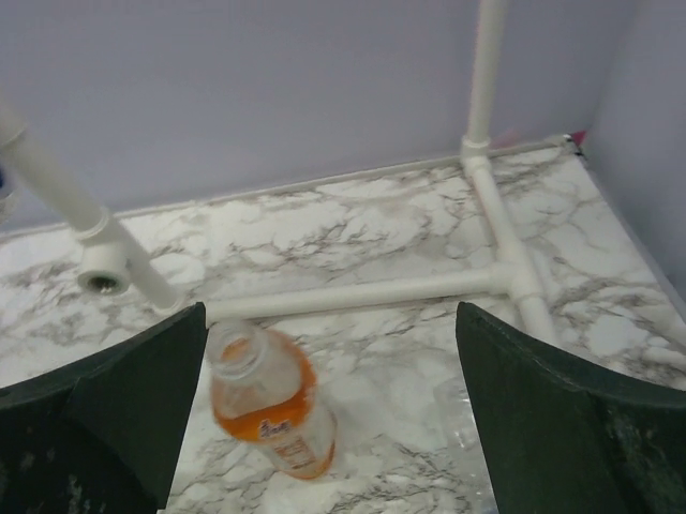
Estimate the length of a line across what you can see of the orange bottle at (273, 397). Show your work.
Real size ~ 5.8 cm
Opposite edges: (218, 422), (315, 379)
Apparent size = sqrt((315 - 218)**2 + (422 - 379)**2) = 106 px
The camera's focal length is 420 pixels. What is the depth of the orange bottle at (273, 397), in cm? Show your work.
Depth = focal length * real size / apparent size = 420 * 5.8 / 106 = 23.0 cm
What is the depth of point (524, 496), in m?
0.091
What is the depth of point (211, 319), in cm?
45.0
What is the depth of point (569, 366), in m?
0.086
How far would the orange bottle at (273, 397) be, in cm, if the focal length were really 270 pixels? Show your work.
Depth = focal length * real size / apparent size = 270 * 5.8 / 106 = 14.8 cm
